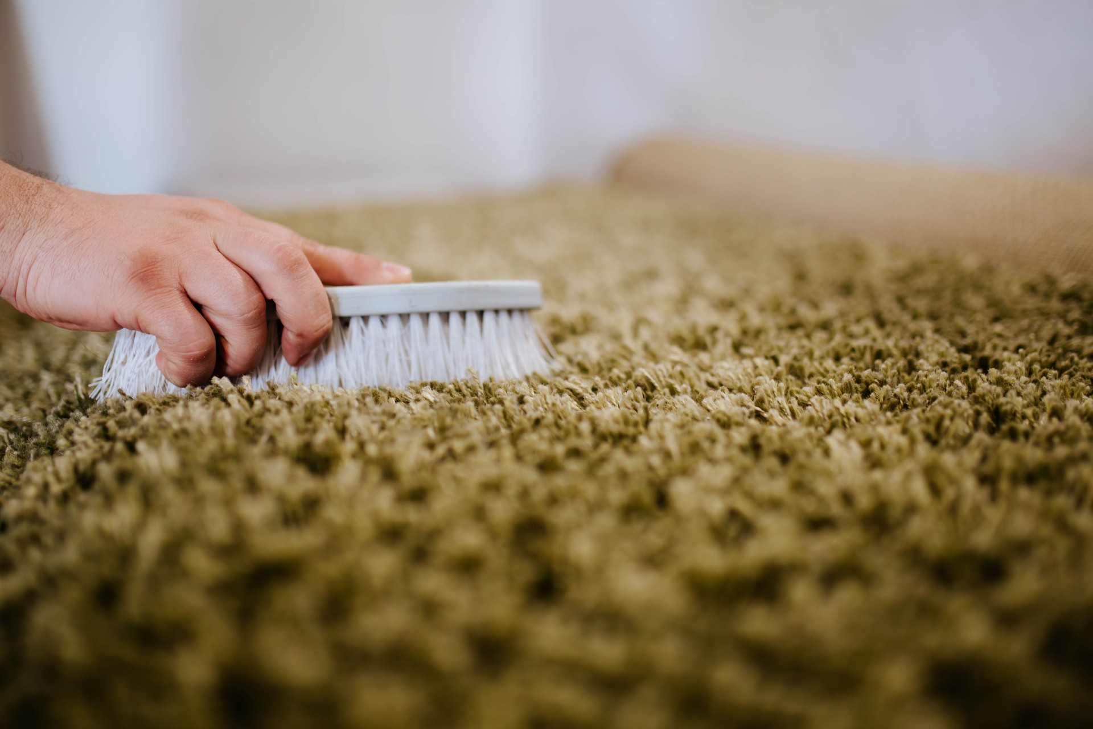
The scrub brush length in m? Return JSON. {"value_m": 0.195}
